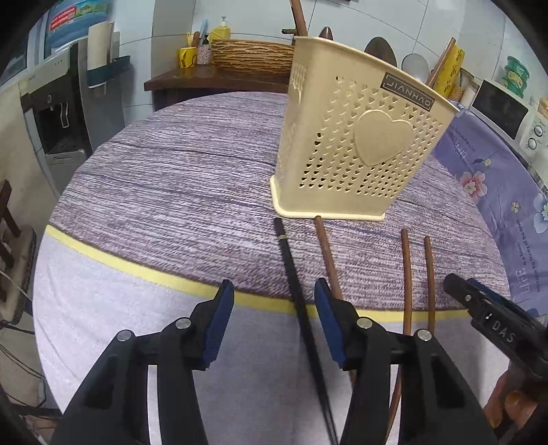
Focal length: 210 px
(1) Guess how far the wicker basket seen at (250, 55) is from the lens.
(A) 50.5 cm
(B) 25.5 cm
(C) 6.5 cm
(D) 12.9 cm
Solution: (A)
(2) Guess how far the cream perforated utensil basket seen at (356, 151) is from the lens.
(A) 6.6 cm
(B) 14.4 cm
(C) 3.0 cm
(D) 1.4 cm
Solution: (B)
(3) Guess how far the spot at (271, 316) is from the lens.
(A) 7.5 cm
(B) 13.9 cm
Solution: (B)
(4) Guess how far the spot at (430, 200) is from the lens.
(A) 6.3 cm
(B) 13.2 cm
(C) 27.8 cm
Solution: (C)
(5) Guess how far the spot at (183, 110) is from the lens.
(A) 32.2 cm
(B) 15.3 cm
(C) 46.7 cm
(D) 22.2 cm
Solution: (A)
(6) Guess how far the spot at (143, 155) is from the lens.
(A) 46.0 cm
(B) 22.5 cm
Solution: (B)
